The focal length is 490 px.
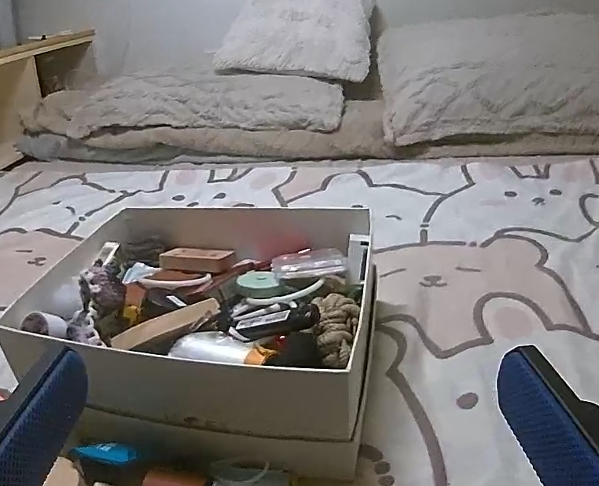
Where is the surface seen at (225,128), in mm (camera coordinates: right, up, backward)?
(-166, 255, -1056)

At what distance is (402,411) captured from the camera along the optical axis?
1.312ft

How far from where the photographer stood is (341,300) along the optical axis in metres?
0.39

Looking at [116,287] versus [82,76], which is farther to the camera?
[82,76]

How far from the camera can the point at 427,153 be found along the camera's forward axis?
1.00m

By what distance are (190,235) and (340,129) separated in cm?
56.1

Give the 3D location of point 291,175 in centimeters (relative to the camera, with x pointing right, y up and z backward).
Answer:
(-1.6, 12.9, -92.5)

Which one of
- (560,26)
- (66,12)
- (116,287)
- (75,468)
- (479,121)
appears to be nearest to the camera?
(75,468)

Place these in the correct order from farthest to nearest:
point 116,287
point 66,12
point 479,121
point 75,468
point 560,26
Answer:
point 66,12, point 560,26, point 479,121, point 116,287, point 75,468

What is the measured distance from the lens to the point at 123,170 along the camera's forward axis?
1030 mm

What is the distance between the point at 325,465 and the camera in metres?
0.34

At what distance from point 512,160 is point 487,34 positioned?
1.267ft

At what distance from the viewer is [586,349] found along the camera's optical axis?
1.389 ft

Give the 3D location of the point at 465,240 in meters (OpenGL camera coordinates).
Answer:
(0.236, 0.001, -0.664)

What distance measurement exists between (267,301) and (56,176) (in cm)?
79.9

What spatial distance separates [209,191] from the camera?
2.946 ft

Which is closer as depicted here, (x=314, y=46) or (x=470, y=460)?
(x=470, y=460)

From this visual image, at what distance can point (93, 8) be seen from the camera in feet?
4.51

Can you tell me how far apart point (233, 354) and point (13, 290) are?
45.8 centimetres

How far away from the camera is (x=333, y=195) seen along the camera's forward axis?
0.84m

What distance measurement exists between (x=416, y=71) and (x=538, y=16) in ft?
1.42

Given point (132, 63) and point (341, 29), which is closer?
point (341, 29)

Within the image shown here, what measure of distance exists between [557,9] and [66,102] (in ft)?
4.56
